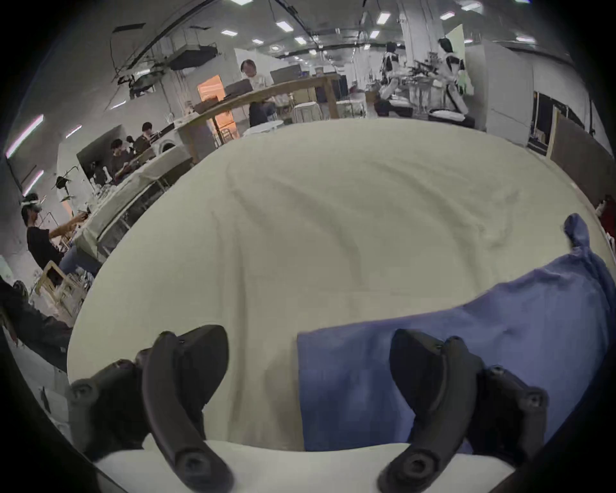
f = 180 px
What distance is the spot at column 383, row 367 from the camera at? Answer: Close to 9.6 cm.
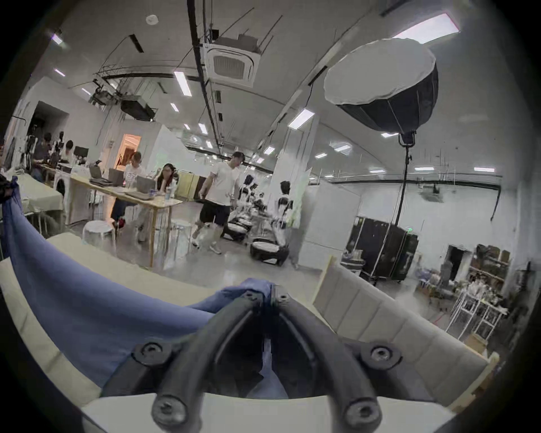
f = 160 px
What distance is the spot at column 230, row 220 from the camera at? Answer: Close to 373.5 cm.
